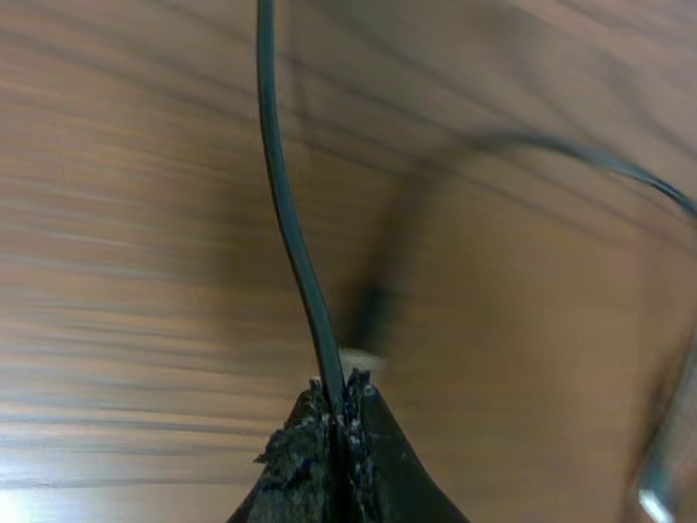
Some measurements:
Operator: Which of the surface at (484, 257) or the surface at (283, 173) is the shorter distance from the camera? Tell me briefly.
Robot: Closer: the surface at (283, 173)
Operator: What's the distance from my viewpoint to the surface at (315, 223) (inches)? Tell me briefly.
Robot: Estimated at 7.2 inches.
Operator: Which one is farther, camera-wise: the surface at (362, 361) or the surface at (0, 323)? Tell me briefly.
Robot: The farther one is the surface at (362, 361).
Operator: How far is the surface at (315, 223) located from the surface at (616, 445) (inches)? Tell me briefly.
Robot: ~7.7 inches
